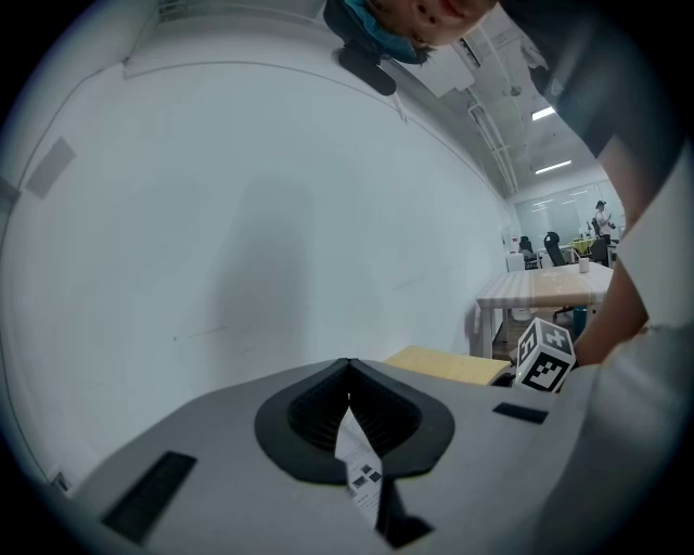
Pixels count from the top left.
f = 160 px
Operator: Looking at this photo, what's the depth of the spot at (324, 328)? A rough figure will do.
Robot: The spot at (324, 328) sits about 451 millimeters away.
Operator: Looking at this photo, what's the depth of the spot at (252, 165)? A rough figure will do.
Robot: The spot at (252, 165) sits about 377 millimeters away.
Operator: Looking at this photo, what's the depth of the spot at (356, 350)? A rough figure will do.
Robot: The spot at (356, 350) sits about 495 millimeters away.
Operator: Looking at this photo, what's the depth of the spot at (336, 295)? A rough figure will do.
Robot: The spot at (336, 295) sits about 481 millimeters away.
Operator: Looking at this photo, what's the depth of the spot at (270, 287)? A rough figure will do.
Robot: The spot at (270, 287) sits about 386 millimeters away.
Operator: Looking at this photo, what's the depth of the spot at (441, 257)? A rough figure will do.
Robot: The spot at (441, 257) sits about 830 millimeters away.
